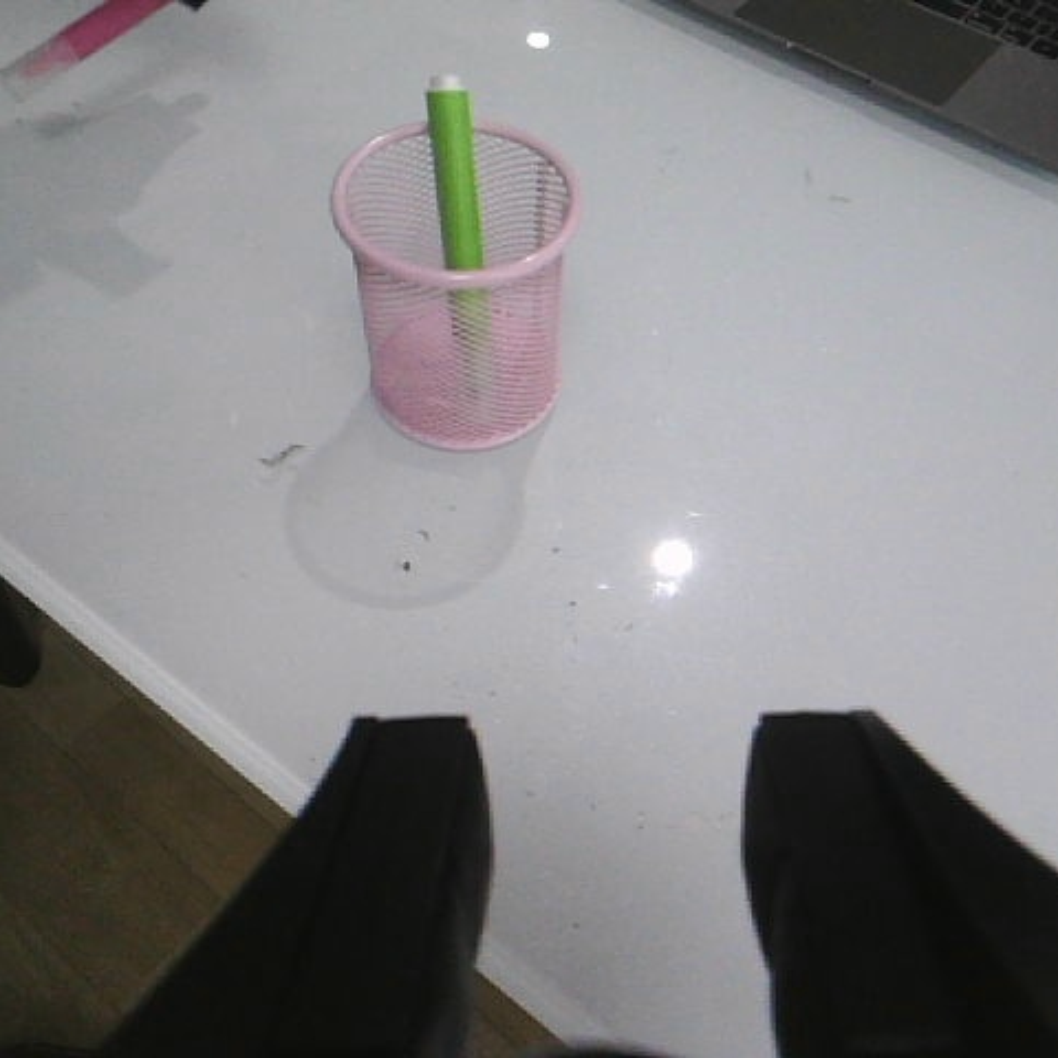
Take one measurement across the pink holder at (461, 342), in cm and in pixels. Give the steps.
True size ≈ 7.2 cm
Edge pixels: (360, 286), (560, 286)
Size in the image = 560 − 360 = 200 px
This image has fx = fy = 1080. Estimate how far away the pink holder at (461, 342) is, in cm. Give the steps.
Depth = focal length × true size / size in the image = 1080 × 7.2 / 200 = 38.9 cm
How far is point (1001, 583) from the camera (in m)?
0.429
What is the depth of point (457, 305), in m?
0.381
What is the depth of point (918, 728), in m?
0.390
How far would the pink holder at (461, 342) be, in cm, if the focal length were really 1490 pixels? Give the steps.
Depth = focal length × true size / size in the image = 1490 × 7.2 / 200 = 53.6 cm
